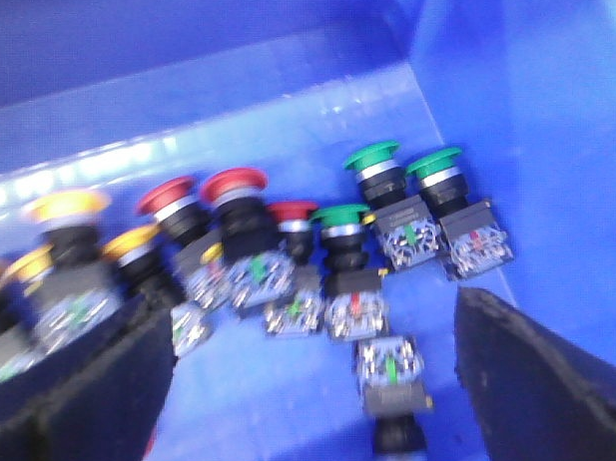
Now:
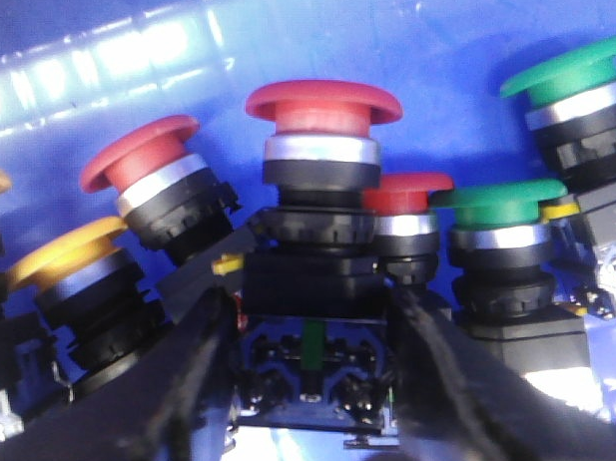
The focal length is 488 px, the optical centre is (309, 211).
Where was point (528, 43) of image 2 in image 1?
[360, 144]
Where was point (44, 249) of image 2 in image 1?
[120, 237]
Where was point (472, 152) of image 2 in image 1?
[335, 197]
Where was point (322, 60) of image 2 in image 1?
[257, 152]
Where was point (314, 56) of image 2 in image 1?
[253, 150]
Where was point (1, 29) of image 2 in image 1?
[89, 137]
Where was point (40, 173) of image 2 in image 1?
[107, 209]
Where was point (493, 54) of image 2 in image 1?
[343, 149]
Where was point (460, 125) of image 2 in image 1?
[328, 184]
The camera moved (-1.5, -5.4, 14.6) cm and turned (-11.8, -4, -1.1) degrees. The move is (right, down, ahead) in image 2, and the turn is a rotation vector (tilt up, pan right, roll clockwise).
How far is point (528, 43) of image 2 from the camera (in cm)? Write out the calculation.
Same point in image 1: (360, 144)
Lens distortion: small
With the camera's turn undone = (360, 144) rotated by (11.8, 4, 1.1) degrees = (401, 37)
Parallax in x = 401 - 528 = -127 px
Pixels from centre = 401 - 309 = 92 px
Depth = (focal length * move right - pixels from centre * move ahead) / parallax = (488 * (-1.5) - 92 * 14.6) / (-127) = (-732 - 1343.2) / (-127) = -2075.2 / (-127) = 16.3 cm
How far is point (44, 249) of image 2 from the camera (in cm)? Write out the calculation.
Same point in image 1: (120, 237)
Lens distortion: small
With the camera's turn undone = (120, 237) rotated by (11.8, 4, 1.1) degrees = (157, 133)
Parallax in y = 133 - 249 = -116 px
Pixels from centre = 133 - 211 = -78 px
Depth = (focal length * move down - pixels from centre * move ahead) / parallax = (488 * (-5.4) - (-78) * 14.6) / (-116) = (-2635.2 - (-1138.8)) / (-116) = -1496.4 / (-116) = 12.9 cm
